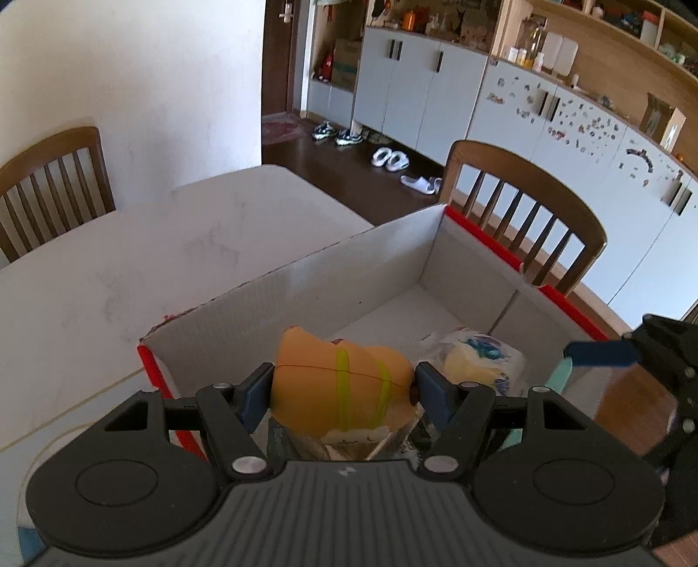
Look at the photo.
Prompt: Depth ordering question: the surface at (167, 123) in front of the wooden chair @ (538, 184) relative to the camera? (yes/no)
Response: no

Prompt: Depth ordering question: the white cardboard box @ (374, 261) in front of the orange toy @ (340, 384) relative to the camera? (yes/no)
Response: no

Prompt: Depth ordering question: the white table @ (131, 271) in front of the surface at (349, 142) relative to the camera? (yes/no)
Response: yes

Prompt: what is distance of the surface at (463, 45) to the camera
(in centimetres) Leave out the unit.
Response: 148.4

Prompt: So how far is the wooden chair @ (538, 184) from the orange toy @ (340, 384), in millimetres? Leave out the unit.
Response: 764

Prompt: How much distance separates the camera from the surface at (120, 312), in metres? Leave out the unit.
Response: 0.293

